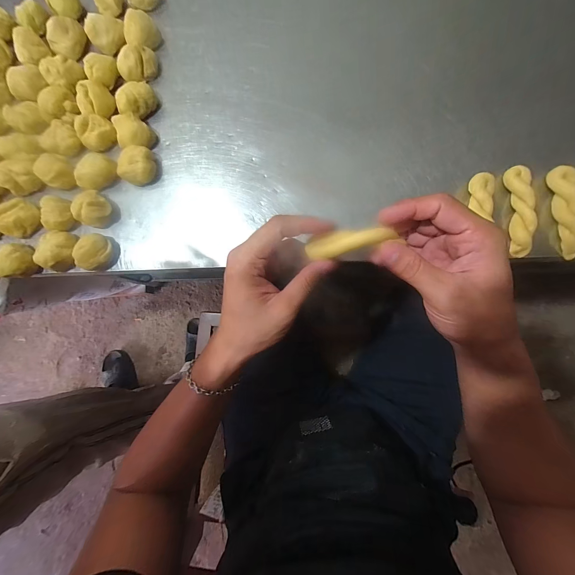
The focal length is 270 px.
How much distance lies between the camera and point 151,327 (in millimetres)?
1129

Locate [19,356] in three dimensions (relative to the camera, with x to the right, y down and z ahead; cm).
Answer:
(-110.6, 28.7, 112.4)

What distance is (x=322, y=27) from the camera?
1.146ft

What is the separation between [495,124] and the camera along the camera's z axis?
328mm

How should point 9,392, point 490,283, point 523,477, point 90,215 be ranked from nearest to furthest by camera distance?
point 490,283
point 523,477
point 90,215
point 9,392

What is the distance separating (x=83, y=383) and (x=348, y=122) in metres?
1.367

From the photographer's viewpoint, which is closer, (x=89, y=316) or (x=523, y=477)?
(x=523, y=477)

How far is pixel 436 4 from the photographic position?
36.0 cm

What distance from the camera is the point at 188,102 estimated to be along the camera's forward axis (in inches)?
14.23

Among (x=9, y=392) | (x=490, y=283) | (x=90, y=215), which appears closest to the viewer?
(x=490, y=283)

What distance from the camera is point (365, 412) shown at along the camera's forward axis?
17.60 inches

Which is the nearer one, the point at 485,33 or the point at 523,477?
the point at 523,477

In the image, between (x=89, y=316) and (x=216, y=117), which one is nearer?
(x=216, y=117)

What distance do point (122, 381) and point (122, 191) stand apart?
3.201ft

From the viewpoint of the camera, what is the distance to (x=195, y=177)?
13.61 inches

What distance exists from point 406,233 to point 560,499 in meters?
0.272

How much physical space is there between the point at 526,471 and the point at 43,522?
62.21 inches

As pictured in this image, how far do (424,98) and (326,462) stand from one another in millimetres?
505

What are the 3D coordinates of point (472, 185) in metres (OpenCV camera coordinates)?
(0.207, -0.114, 0.305)

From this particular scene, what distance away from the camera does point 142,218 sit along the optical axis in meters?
0.347

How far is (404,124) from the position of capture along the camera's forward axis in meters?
0.332

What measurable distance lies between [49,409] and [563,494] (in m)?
0.644

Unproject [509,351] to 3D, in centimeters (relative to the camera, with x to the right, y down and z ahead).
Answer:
(18.2, 5.2, 22.3)
